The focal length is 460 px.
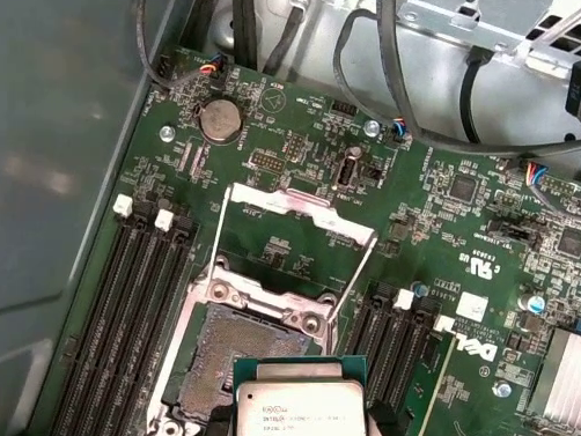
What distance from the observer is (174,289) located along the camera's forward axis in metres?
0.219

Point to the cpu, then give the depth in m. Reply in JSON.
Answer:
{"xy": [302, 435], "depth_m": 0.140}

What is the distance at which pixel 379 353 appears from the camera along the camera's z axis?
0.715 ft

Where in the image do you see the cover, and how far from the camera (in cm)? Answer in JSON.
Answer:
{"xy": [302, 202], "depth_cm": 22.3}

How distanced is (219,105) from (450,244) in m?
0.130

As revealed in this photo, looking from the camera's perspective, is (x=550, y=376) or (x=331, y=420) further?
(x=550, y=376)

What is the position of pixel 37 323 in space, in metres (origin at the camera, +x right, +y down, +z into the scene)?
(-0.112, 0.047, 0.195)

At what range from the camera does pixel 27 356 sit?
199mm

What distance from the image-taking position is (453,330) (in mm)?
224

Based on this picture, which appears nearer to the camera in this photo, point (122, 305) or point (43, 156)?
point (43, 156)

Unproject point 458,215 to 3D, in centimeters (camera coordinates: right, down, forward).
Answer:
(8.2, -0.1, 22.7)

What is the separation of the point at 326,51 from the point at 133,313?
6.55 inches

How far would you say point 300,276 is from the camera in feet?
0.733

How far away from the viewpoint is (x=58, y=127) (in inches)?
6.36

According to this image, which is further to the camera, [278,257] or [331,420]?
[278,257]

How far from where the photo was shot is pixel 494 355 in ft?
0.736

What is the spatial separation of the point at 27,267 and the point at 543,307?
0.226 meters

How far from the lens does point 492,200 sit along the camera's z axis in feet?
0.749

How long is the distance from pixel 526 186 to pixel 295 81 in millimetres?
126
